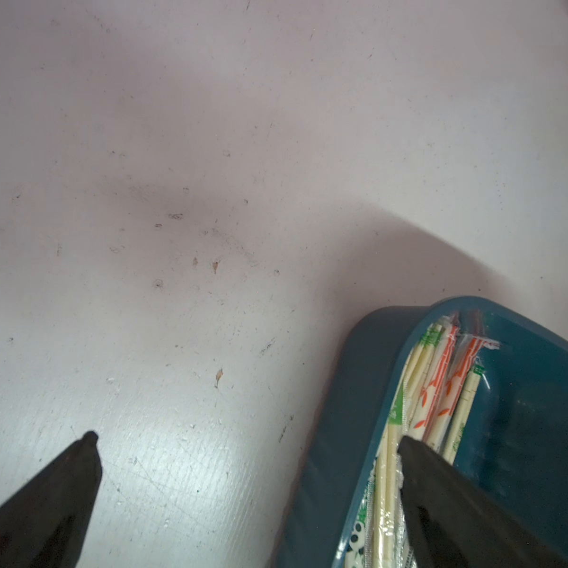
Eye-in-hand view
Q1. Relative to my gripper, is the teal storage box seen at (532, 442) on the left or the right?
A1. right

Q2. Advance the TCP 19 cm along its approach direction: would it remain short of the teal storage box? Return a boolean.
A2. false

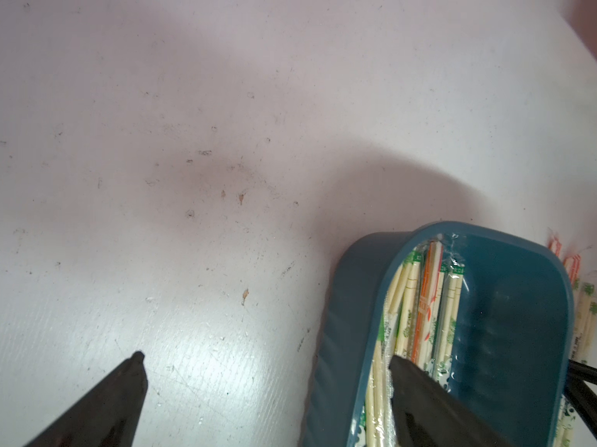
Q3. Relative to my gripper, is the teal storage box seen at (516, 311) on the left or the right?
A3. right

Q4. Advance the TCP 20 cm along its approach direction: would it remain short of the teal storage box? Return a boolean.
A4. false

